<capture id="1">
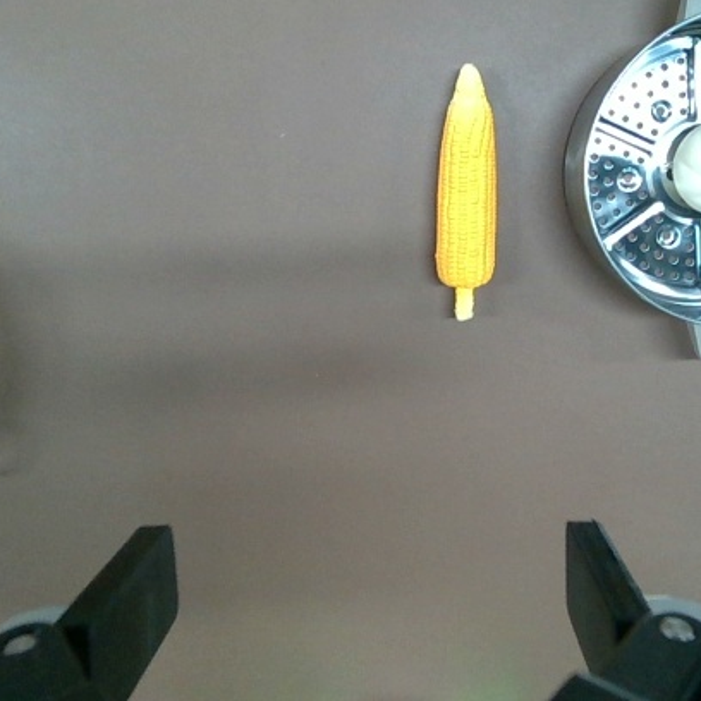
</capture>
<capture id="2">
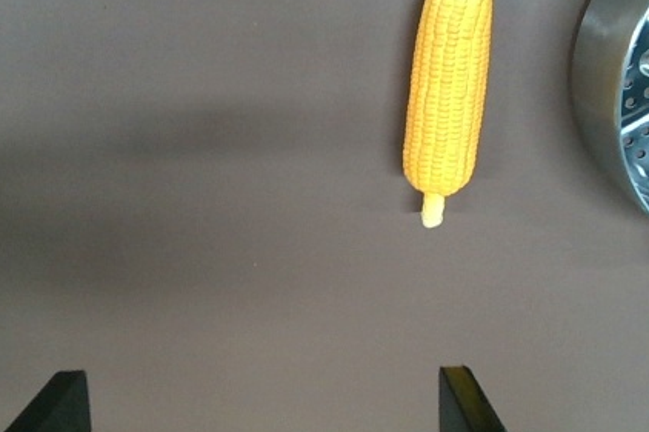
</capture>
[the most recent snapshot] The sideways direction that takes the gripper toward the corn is right.
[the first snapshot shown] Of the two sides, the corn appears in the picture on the right.
